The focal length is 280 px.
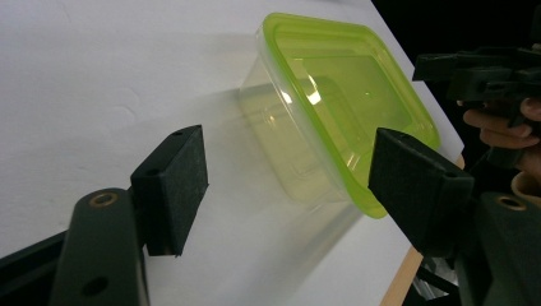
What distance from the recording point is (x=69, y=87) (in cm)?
11.6

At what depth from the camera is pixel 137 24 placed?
152mm

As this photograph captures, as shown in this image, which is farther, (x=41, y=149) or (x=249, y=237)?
(x=249, y=237)

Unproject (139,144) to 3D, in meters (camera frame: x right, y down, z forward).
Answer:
(-0.059, -0.004, 0.123)

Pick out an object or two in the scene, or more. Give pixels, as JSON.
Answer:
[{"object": "container", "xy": [332, 109]}]

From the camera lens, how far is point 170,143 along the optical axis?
8.9 centimetres

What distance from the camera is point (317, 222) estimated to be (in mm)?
170

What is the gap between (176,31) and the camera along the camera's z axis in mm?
168

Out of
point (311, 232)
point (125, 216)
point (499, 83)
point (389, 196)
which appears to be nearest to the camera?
point (125, 216)

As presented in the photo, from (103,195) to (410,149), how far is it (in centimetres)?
8.7

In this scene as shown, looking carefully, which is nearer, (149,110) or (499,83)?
(149,110)

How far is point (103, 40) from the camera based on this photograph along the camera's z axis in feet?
0.443

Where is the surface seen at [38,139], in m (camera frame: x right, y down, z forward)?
(-0.085, -0.005, 0.101)

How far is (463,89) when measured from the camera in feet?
0.729

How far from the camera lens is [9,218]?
87mm

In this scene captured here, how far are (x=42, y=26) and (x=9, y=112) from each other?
46mm

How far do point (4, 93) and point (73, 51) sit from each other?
3.4cm

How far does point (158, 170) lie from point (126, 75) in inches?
3.41
